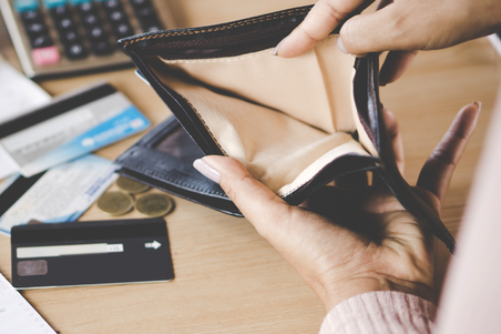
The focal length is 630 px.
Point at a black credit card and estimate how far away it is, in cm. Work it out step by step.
Location: (90, 253)
Endpoints: (11, 256), (170, 250)
Apparent span = sqrt((170 - 11)**2 + (256 - 250)**2) = 159 px
True span ~ 8.4 cm
Depth = focal length * true span / apparent span = 630 * 8.4 / 159 = 33.3 cm
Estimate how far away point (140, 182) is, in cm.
36.9
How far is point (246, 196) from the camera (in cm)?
30.8
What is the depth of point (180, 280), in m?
0.330
